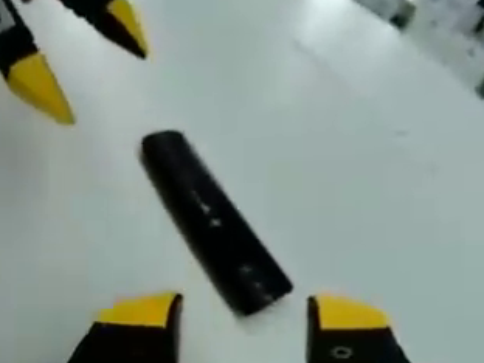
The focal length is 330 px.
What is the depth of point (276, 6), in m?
0.658
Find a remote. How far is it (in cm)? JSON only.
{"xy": [214, 219], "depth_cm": 20.5}
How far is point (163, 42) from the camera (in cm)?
38.8
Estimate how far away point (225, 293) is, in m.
0.182
